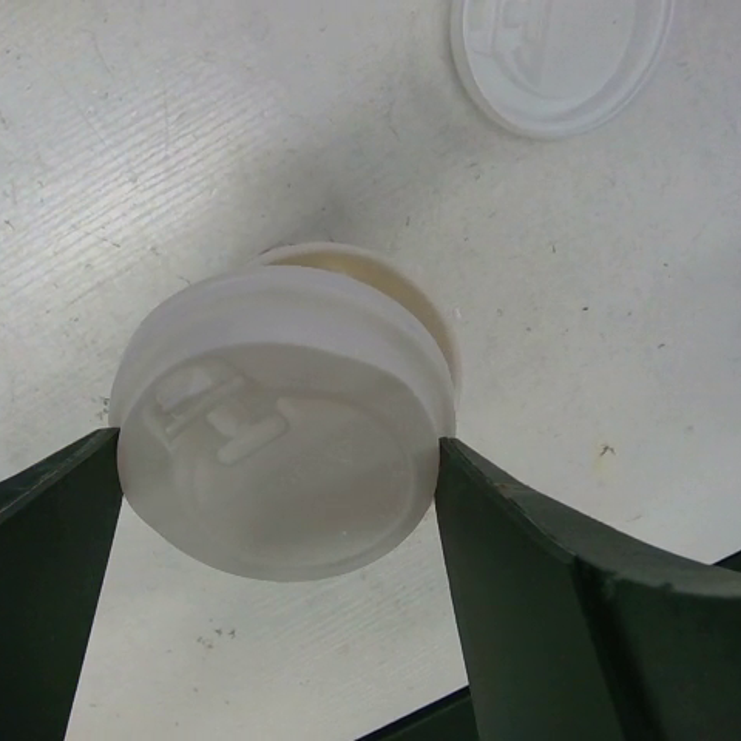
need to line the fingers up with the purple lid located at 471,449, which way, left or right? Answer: Not in this picture
